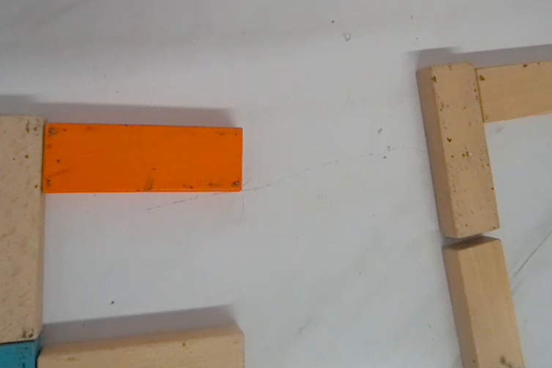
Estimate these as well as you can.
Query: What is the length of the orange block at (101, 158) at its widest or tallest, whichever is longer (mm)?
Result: about 88 millimeters
